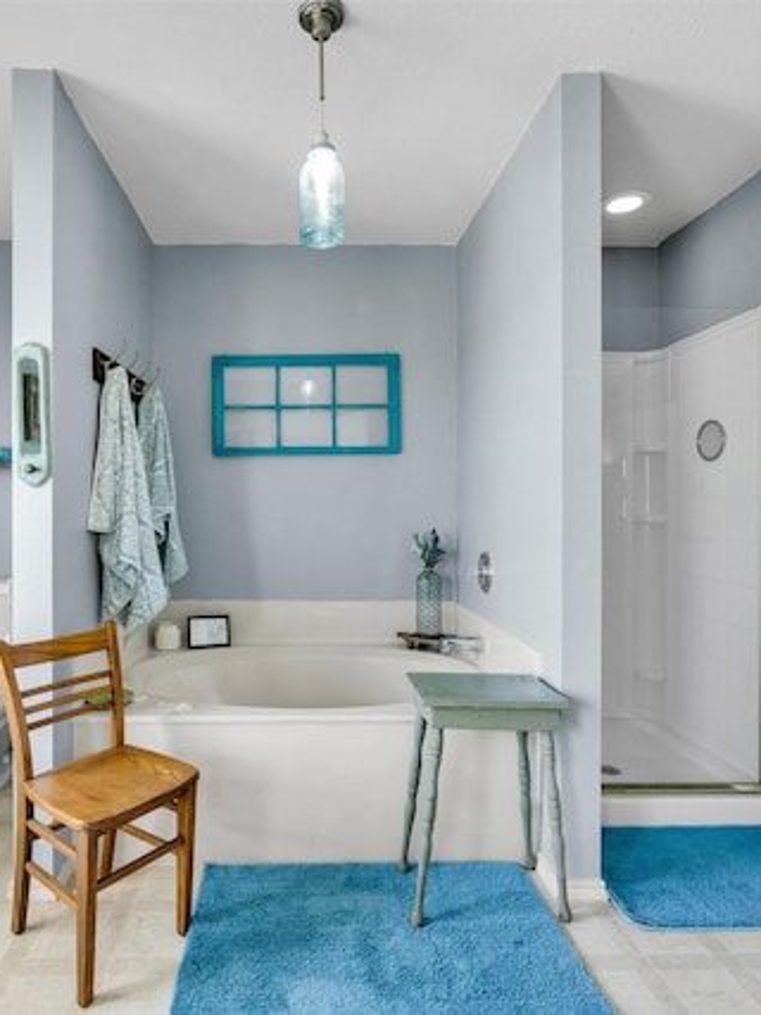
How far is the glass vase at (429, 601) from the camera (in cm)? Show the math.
Endpoints: (430, 568), (429, 635)
Real size ≈ 32.2 cm
Size in the image = √((430 − 429)² + (635 − 568)²) = 67 px
Focal length ≈ 630 px
Depth = focal length × real size ÷ size in the image = 630 × 32.2 ÷ 67 = 302.8 cm
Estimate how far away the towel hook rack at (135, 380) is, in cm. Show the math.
Endpoints: (90, 351), (149, 389)
Real size ≈ 25.3 cm
Size in the image = √((149 − 90)² + (389 − 351)²) = 70 px
Depth = focal length × real size ÷ size in the image = 630 × 25.3 ÷ 70 = 227.7 cm
